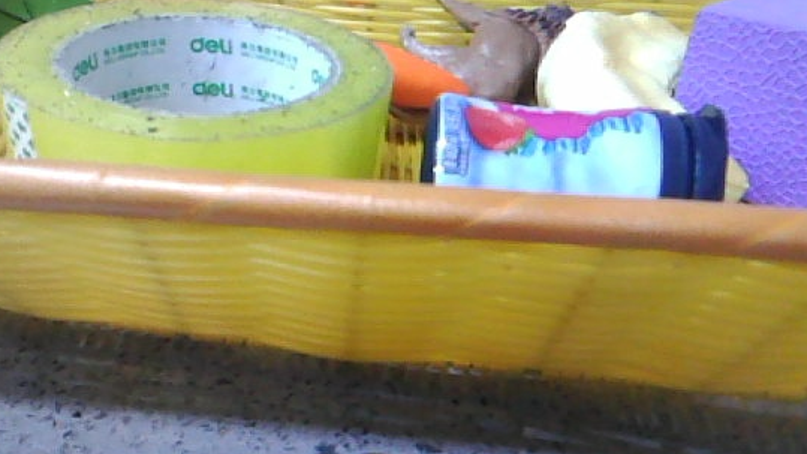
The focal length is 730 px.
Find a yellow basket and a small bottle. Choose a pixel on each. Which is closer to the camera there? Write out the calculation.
Yellow basket: pixel (355, 288), depth ≈ 15.0 cm
Small bottle: pixel (580, 147), depth ≈ 19.9 cm
Compare the depths: 15.0 < 19.9
Answer: yellow basket
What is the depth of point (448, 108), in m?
0.207
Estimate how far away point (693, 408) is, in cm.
19.1
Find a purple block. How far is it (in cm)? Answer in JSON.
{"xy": [759, 84], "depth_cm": 24.5}
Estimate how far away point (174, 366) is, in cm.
19.4
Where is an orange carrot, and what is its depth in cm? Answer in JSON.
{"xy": [424, 74], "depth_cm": 28.4}
